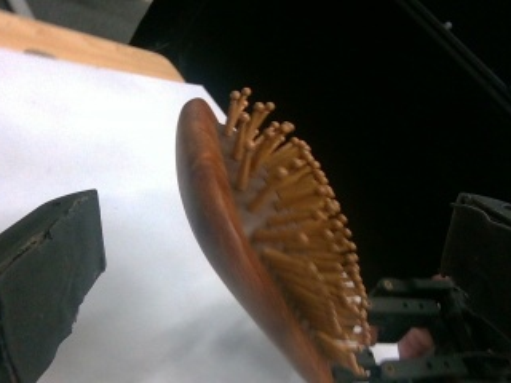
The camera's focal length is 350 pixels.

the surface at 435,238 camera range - 105 centimetres.
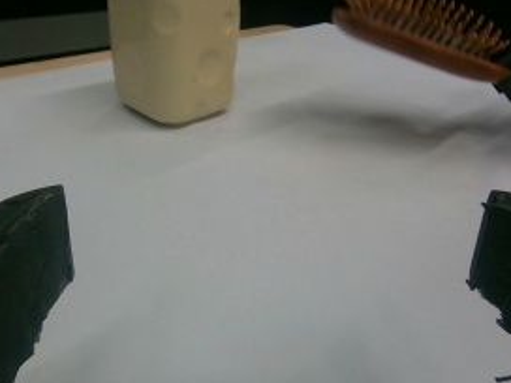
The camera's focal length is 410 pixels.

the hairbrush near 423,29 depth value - 30 centimetres.
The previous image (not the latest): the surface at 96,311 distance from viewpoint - 23 centimetres.
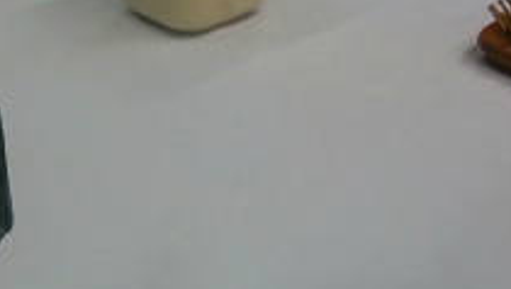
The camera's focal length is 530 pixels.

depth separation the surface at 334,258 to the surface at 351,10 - 18 centimetres.
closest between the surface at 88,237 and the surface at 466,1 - The surface at 88,237.
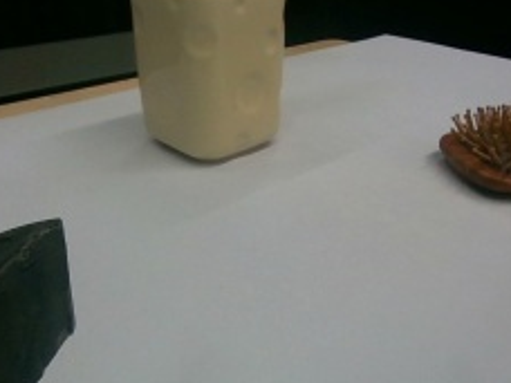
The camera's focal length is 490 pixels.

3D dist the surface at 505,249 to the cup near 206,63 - 20 centimetres.
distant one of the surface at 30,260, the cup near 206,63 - The cup near 206,63.
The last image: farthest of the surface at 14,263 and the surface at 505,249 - The surface at 505,249.
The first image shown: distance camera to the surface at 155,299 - 26 centimetres.
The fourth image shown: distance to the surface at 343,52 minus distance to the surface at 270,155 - 28 centimetres.
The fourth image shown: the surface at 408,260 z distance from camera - 25 centimetres.
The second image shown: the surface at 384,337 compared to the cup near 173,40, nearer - The surface at 384,337.
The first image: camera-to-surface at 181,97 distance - 50 centimetres.
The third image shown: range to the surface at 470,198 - 22 centimetres.
